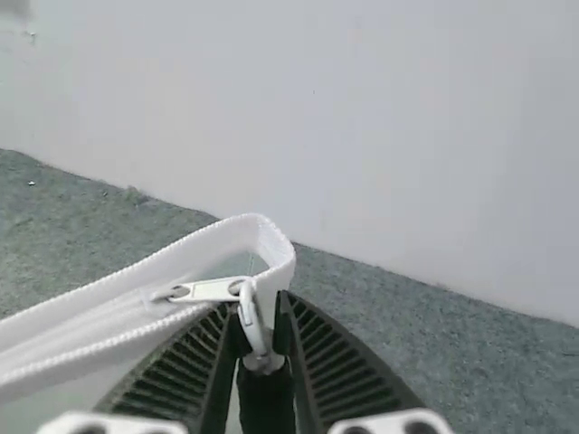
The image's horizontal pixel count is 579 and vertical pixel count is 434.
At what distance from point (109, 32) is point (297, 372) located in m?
0.500

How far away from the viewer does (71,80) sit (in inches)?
20.42

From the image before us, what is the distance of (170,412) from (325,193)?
0.412 m

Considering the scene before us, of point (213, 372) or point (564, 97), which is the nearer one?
point (213, 372)

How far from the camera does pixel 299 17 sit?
381 millimetres

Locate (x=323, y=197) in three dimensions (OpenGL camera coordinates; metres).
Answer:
(0.031, 0.024, -0.487)

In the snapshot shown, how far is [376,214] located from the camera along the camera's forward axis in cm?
47.3

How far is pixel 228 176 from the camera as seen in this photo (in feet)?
1.688

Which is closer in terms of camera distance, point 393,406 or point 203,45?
point 393,406

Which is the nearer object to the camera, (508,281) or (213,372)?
(213,372)

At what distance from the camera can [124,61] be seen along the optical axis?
1.587 ft

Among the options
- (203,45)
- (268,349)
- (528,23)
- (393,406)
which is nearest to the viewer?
(393,406)

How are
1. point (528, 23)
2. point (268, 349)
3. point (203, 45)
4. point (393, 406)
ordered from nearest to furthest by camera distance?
point (393, 406) → point (268, 349) → point (528, 23) → point (203, 45)

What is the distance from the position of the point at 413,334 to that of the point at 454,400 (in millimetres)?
71

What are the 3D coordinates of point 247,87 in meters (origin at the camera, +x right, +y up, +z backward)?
(-0.054, 0.140, -0.438)

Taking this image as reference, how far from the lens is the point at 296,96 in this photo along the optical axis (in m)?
0.422

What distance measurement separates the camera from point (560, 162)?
1.218 ft

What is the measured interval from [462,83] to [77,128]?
0.488 meters

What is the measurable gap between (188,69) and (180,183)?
153 millimetres

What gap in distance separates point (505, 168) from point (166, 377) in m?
0.384

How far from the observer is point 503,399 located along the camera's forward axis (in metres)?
0.344

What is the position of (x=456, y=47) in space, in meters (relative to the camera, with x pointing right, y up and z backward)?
(0.135, 0.145, -0.349)

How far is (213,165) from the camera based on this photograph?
1.676ft
